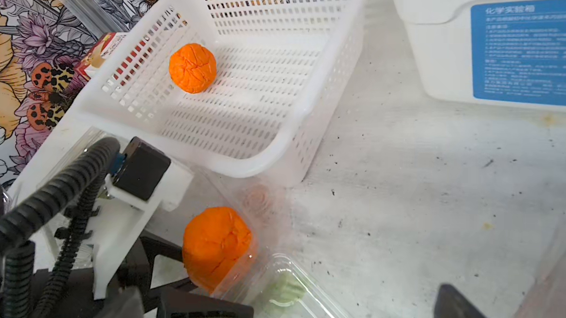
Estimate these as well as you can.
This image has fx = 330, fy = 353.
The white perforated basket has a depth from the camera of 472mm.
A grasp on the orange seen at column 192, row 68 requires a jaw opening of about 64mm.
